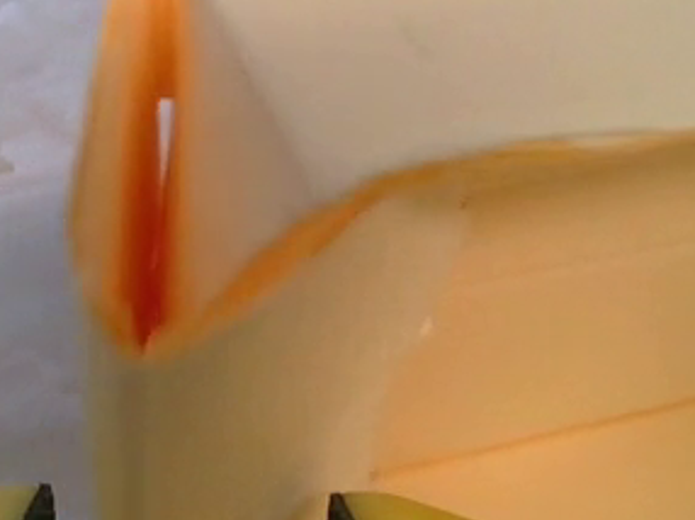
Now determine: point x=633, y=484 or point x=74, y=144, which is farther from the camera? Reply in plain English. Of point x=633, y=484 and point x=74, y=144, the more distant from the viewpoint is point x=74, y=144.
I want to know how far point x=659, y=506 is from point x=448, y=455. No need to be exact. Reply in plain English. distance from point x=659, y=506 to point x=448, y=455 is roughly 34 mm
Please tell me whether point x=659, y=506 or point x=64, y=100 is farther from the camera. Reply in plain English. From the camera's viewpoint, the farther of point x=659, y=506 and point x=64, y=100 is point x=64, y=100.
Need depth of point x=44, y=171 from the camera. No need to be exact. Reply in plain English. The distance from the camera to point x=44, y=171 is 199 mm.
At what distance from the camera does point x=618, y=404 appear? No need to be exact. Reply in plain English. In camera coordinates, point x=618, y=404 has a depth of 171 mm.
